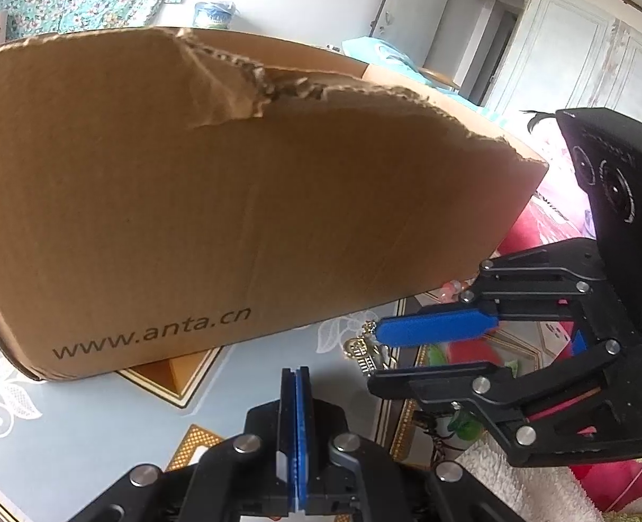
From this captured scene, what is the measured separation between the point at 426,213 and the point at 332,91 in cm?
7.8

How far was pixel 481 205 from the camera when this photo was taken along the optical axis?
157 mm

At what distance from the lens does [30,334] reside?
66 millimetres

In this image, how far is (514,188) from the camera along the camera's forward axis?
165mm

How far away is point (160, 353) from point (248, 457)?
6.1 cm

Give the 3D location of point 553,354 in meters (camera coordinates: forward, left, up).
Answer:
(0.211, -0.195, -0.068)

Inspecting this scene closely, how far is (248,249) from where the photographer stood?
0.312 feet

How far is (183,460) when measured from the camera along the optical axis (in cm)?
8.6

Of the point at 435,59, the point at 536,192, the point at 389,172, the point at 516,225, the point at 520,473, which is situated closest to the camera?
the point at 389,172

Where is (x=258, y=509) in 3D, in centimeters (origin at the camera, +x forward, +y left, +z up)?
(5.8, 1.3, -5.7)

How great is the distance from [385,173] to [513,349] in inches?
6.73

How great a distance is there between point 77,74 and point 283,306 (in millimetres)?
108

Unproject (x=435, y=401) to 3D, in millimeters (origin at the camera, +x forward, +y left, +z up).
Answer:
(112, -46, -53)

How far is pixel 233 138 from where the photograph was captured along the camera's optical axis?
0.220 ft

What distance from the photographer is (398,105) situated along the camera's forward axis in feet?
0.271

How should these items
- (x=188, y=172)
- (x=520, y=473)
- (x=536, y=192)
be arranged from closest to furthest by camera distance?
(x=188, y=172) < (x=520, y=473) < (x=536, y=192)

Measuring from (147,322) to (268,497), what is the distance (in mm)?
66

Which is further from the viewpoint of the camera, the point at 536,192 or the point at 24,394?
the point at 536,192

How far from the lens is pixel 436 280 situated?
199mm

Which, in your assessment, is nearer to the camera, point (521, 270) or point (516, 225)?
point (521, 270)

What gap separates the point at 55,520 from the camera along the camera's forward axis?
50mm

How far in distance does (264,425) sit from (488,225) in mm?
170

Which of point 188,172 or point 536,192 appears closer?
point 188,172
